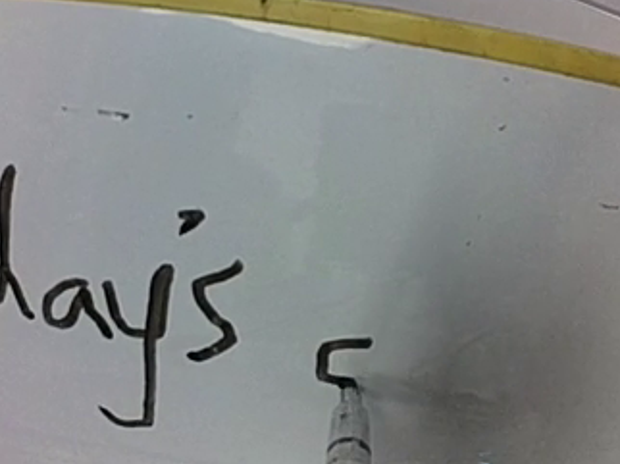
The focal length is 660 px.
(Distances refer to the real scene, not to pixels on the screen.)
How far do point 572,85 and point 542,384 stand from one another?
0.066m

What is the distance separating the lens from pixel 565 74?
113mm

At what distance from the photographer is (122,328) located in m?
0.153

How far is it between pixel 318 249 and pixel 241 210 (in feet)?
0.058

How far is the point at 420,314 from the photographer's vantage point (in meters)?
0.137

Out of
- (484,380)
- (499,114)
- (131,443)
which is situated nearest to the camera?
(499,114)

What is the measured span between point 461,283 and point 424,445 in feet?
0.144

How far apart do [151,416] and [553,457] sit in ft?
0.329

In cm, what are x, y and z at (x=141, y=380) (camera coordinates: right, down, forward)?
(-4.2, 3.7, 15.8)

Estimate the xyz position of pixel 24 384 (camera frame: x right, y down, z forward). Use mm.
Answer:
(-78, 42, 168)

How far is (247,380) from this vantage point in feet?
0.499

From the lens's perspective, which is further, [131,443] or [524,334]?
[131,443]

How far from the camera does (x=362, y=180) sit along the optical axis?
0.128 meters

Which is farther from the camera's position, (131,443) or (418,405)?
(131,443)

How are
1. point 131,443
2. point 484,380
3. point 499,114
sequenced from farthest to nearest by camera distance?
point 131,443 > point 484,380 > point 499,114

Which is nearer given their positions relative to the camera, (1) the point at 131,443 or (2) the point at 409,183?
(2) the point at 409,183

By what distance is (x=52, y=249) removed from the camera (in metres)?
0.148

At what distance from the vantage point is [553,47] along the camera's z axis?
0.366 feet

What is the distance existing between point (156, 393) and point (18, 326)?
0.133 feet

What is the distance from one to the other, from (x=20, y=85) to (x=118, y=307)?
0.055 metres

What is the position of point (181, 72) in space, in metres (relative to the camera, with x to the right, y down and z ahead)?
(-0.025, -0.031, 0.126)

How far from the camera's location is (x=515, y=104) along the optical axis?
117 mm

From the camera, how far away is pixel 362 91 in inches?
4.77
